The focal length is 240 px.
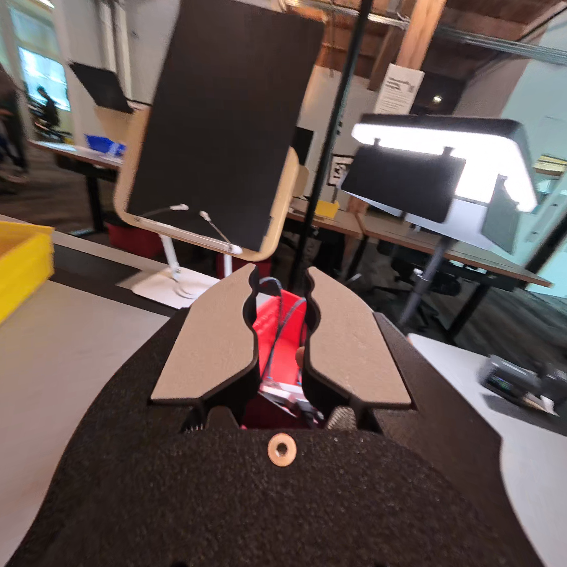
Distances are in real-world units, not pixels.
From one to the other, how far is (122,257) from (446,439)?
2.516 ft

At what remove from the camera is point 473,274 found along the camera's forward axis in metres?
1.612

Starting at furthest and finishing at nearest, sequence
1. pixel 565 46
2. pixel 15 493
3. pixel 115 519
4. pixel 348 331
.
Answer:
pixel 565 46 > pixel 15 493 > pixel 348 331 > pixel 115 519

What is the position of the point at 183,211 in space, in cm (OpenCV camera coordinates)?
(-19.6, -14.1, 46.8)

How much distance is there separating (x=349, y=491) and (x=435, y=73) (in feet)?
21.946

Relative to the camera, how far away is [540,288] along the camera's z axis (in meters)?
4.119

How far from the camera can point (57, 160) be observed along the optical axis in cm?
177.1

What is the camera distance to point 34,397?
30.0 centimetres

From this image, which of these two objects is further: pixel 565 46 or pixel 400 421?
pixel 565 46

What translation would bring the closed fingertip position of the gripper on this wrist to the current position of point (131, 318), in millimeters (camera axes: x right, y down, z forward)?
(-291, 76, 313)

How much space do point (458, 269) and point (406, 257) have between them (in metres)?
0.350

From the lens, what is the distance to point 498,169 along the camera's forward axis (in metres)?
0.279

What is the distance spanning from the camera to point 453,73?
4.417 m

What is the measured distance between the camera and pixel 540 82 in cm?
321.5

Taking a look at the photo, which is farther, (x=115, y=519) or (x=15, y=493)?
(x=15, y=493)

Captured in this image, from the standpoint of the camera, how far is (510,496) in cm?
31.9

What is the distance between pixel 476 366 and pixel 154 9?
5.919 m

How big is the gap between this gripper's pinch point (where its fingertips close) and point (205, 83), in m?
0.511

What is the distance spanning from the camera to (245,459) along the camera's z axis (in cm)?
4.8

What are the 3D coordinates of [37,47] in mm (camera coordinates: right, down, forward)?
(-4104, -3936, 3976)

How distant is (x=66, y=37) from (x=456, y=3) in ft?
18.235

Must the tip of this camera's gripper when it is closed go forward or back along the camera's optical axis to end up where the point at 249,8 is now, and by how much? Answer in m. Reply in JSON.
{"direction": "forward", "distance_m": 0.305}

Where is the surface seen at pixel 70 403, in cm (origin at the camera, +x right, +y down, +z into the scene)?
(-27.2, 15.4, 30.4)

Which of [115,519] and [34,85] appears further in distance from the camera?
[34,85]

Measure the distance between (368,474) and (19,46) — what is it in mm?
6876

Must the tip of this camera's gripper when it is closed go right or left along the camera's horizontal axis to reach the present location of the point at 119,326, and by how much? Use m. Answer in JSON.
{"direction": "left", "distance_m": 0.297}

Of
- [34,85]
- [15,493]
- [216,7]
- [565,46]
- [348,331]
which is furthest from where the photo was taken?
[34,85]
